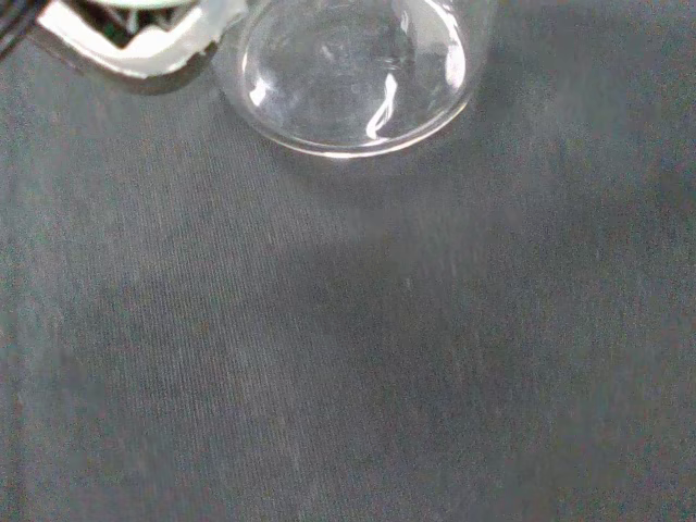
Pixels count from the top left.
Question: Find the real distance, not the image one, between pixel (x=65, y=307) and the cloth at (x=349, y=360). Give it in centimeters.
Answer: I get 7.6 centimeters.

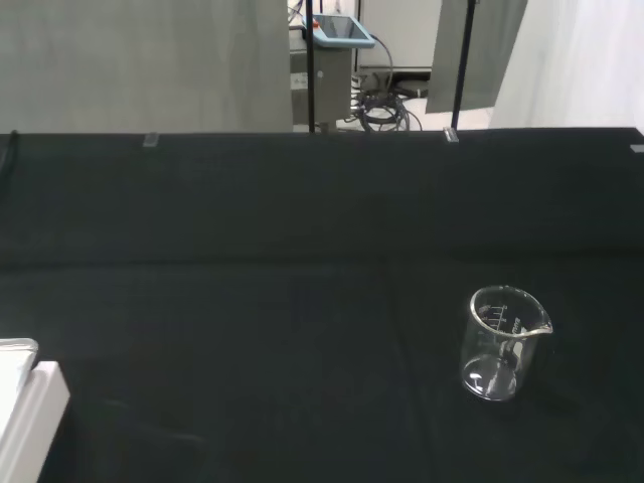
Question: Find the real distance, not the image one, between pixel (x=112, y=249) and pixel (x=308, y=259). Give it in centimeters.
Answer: I get 25.3 centimeters.

